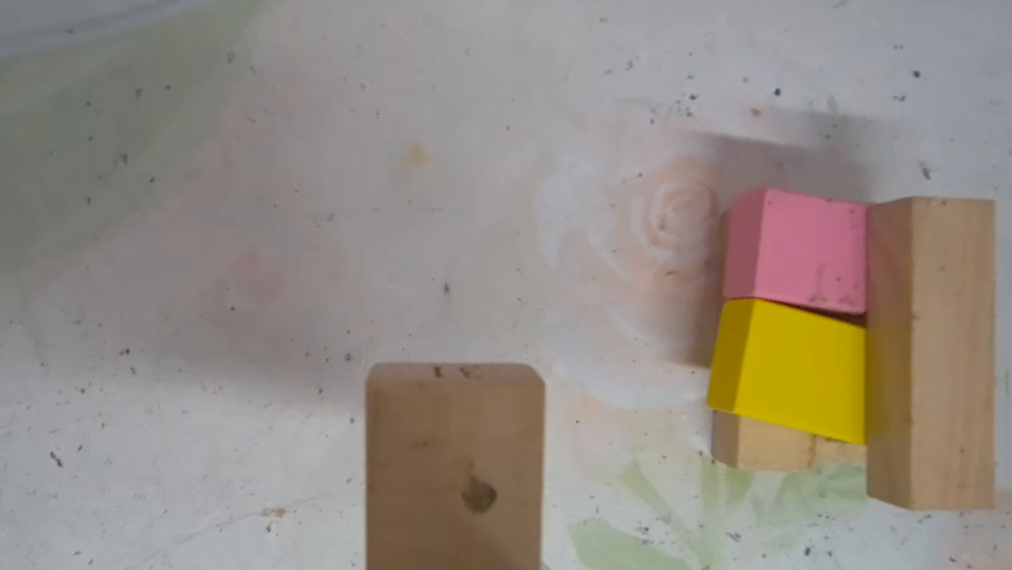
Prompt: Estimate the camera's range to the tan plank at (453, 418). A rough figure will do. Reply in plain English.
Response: Somewhere near 82 millimeters.

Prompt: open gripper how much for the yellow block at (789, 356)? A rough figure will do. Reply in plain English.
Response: That'd be about 40 millimeters.

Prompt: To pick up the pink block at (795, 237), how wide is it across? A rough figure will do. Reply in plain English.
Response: roughly 37 millimeters

